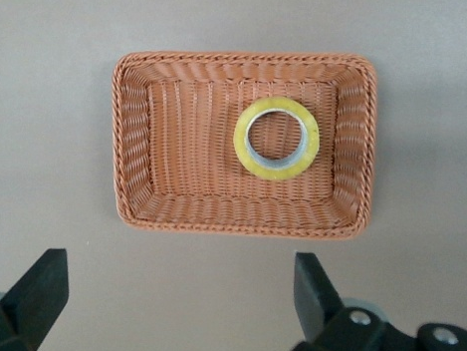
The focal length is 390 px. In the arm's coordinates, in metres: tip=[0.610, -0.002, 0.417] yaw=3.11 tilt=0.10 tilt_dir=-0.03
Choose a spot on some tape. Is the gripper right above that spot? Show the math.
Tape: at (270, 169)
Where the gripper would land: (228, 145)
Gap right in the image ≈ 0.059 m
Gap up in the image ≈ -0.026 m
Image right, in the arm's axes = (cos(yaw), sin(yaw)) = (cos(3.11), sin(3.11)) = (-1.000, 0.032)
Image up, in the arm's axes = (-sin(yaw), cos(yaw)) = (-0.032, -1.000)
Move = gap right × image right + gap up × image up = 0.059 × (-1.000, 0.032) + (-0.026) × (-0.032, -1.000) = (-0.058, 0.028) m
Goal = tip + move = (0.610, -0.002) + (-0.058, 0.028) = (0.552, 0.026) m
Length of the move = √((-0.058)² + 0.028²) = 0.064 m
Lined up (within 0.02 m)? 0.064 ≥ 0.02, so no
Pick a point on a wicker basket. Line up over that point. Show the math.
Wicker basket: at (181, 180)
Where the gripper would land: (228, 145)
Gap right in the image ≈ -0.071 m
Gap up in the image ≈ -0.055 m
Image right, in the arm's axes = (cos(yaw), sin(yaw)) = (cos(3.11), sin(3.11)) = (-1.000, 0.032)
Image up, in the arm's axes = (-sin(yaw), cos(yaw)) = (-0.032, -1.000)
Move = gap right × image right + gap up × image up = -0.071 × (-1.000, 0.032) + (-0.055) × (-0.032, -1.000) = (0.073, 0.053) m
Goal = tip + move = (0.610, -0.002) + (0.073, 0.053) = (0.683, 0.051) m
Length of the move = √(0.073² + 0.053²) = 0.090 m
Lined up before moving (within 0.02 m)? 0.090 ≥ 0.02, so no
